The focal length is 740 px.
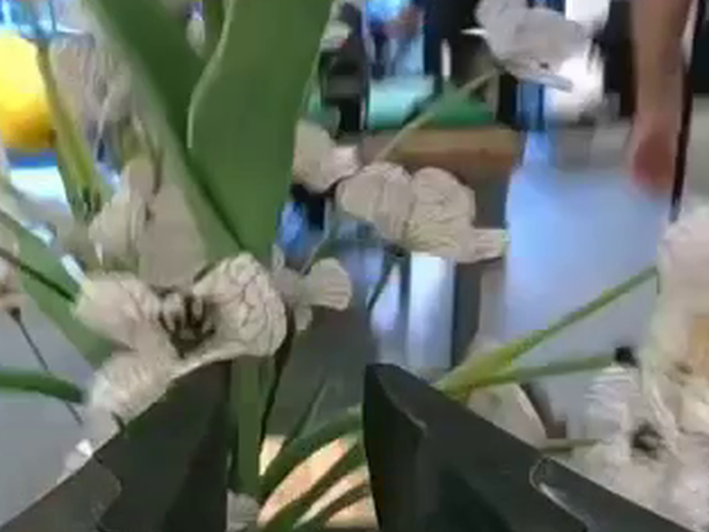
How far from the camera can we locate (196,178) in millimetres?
118

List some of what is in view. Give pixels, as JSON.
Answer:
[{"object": "green leafy stem", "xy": [251, 426]}]

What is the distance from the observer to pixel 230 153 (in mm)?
118

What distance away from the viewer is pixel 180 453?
74 millimetres

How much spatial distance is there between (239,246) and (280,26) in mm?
37

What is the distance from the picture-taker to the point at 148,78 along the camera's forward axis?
0.369 ft

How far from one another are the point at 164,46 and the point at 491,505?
0.083 metres

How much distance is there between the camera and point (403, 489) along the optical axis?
0.293 ft

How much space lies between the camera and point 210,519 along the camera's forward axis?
81mm

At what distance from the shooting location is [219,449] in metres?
0.085

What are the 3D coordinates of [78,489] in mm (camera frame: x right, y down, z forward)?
(-26, 21, 65)

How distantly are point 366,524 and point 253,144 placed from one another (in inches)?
14.91

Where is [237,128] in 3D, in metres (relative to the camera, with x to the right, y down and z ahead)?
(-0.019, -0.022, 0.116)

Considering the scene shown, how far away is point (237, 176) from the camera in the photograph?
0.120 meters

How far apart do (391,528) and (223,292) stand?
46mm
